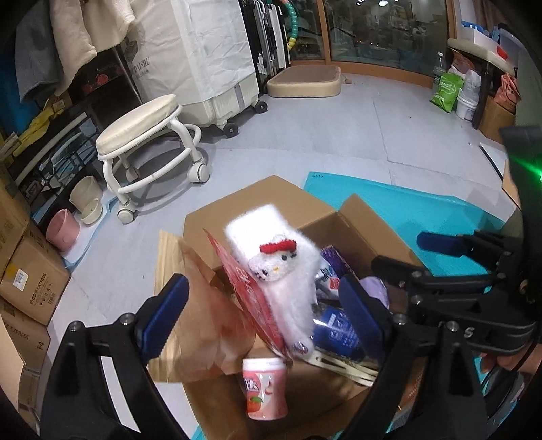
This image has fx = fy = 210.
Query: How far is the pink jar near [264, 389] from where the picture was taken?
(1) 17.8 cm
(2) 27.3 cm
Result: (1)
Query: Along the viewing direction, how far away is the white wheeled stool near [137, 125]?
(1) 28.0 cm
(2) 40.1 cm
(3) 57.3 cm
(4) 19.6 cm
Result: (2)
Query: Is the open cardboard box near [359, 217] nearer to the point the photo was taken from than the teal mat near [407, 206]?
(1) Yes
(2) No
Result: (1)
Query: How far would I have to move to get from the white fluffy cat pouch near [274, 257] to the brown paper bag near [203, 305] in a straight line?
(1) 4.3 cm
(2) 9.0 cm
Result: (2)
